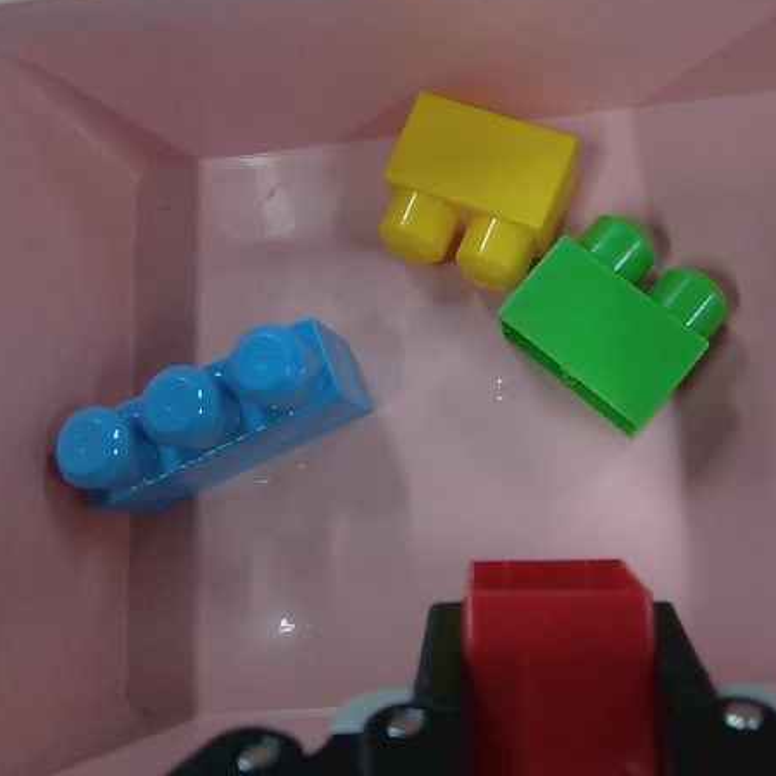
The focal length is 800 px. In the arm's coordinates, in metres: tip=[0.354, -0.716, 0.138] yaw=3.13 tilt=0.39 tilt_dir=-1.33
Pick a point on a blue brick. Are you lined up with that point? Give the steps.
Blue brick: pixel (214, 421)
Spot straight below the gripper: (550, 650)
Error right in the picture ≈ -0.108 m
Error up in the picture ≈ 0.065 m
Picture right, in the arm's axes = (cos(yaw), sin(yaw)) = (cos(3.13), sin(3.13)) = (-1.000, 0.012)
Picture up, in the arm's axes = (-sin(yaw), cos(yaw)) = (-0.012, -1.000)
Move = error right × picture right + error up × picture up = -0.108 × (-1.000, 0.012) + 0.065 × (-0.012, -1.000) = (0.107, -0.066) m
New position = tip + move = (0.354, -0.716) + (0.107, -0.066) = (0.461, -0.782) m
Length of the move = √(0.107² + (-0.066)²) = 0.126 m
Lined up (within 0.02 m)? 0.126 ≥ 0.02, so no
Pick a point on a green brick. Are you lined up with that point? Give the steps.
Green brick: pixel (619, 344)
Spot straight below the gripper: (550, 650)
Error right in the picture ≈ 0.023 m
Error up in the picture ≈ 0.090 m
Picture right, in the arm's axes = (cos(yaw), sin(yaw)) = (cos(3.13), sin(3.13)) = (-1.000, 0.012)
Picture up, in the arm's axes = (-sin(yaw), cos(yaw)) = (-0.012, -1.000)
Move = error right × picture right + error up × picture up = 0.023 × (-1.000, 0.012) + 0.090 × (-0.012, -1.000) = (-0.024, -0.090) m
New position = tip + move = (0.354, -0.716) + (-0.024, -0.090) = (0.330, -0.806) m
Length of the move = √((-0.024)² + (-0.090)²) = 0.093 m
Lined up (within 0.02 m)? 0.093 ≥ 0.02, so no
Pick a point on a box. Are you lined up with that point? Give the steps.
Box: pixel (164, 142)
Spot straight below the gripper: (550, 650)
Error right in the picture ≈ -0.153 m
Error up in the picture ≈ 0.187 m
Picture right, in the arm's axes = (cos(yaw), sin(yaw)) = (cos(3.13), sin(3.13)) = (-1.000, 0.012)
Picture up, in the arm's axes = (-sin(yaw), cos(yaw)) = (-0.012, -1.000)
Move = error right × picture right + error up × picture up = -0.153 × (-1.000, 0.012) + 0.187 × (-0.012, -1.000) = (0.151, -0.189) m
New position = tip + move = (0.354, -0.716) + (0.151, -0.189) = (0.505, -0.905) m
Length of the move = √(0.151² + (-0.189)²) = 0.242 m
Lined up (within 0.02 m)? 0.242 ≥ 0.02, so no
